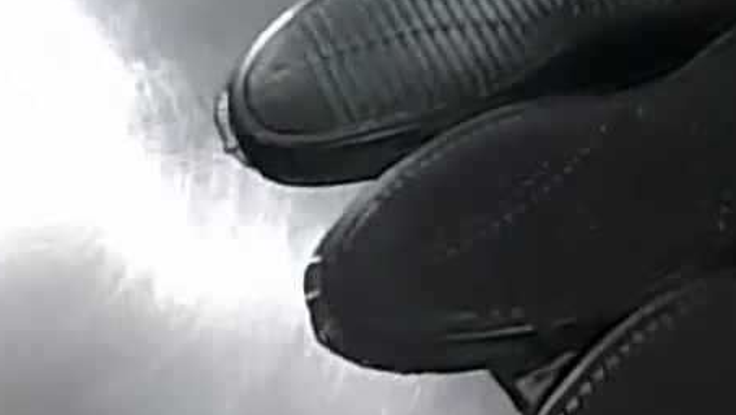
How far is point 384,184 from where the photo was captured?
0.503 metres

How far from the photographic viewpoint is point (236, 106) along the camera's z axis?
0.520 metres

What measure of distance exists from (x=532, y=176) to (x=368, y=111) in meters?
0.078

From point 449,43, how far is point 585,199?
0.099 metres

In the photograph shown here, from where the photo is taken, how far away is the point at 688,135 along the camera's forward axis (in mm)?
516

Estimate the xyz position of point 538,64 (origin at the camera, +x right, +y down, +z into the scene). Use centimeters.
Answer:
(7.4, -6.2, 53.7)

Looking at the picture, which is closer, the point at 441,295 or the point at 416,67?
the point at 441,295

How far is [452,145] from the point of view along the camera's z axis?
0.506 meters

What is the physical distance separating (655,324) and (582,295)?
1.09 inches

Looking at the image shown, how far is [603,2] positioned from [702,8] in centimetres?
4.4

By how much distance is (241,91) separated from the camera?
52.2 centimetres

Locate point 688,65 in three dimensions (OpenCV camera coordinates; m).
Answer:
(0.138, -0.061, 0.539)

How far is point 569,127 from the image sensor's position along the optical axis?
0.511m

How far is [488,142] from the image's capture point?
0.504m

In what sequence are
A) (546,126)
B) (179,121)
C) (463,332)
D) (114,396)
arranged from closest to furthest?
(463,332), (546,126), (114,396), (179,121)

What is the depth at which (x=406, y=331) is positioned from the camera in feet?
1.513

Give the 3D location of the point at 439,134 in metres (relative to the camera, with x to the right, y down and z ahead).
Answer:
(0.029, -0.030, 0.507)

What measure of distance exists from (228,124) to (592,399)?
19.5 cm

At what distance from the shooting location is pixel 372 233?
0.493m

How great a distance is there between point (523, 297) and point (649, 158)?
8.8 centimetres

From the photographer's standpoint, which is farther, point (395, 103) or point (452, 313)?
point (395, 103)

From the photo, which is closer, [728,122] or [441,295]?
[441,295]

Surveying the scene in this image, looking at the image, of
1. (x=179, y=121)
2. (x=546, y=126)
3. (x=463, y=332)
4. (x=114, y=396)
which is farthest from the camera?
(x=179, y=121)
